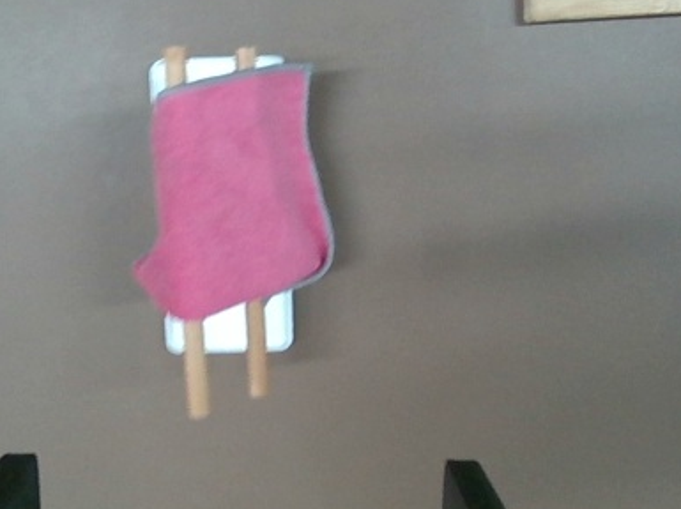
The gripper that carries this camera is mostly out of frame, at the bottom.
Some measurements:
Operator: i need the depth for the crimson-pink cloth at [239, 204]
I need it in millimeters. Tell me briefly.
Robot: Maybe 445 millimetres.
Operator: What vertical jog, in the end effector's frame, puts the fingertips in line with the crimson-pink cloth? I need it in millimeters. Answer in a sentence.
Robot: Nudge it 60 millimetres up.
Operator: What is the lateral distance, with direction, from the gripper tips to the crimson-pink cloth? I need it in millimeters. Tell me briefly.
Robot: About 21 millimetres to the left.
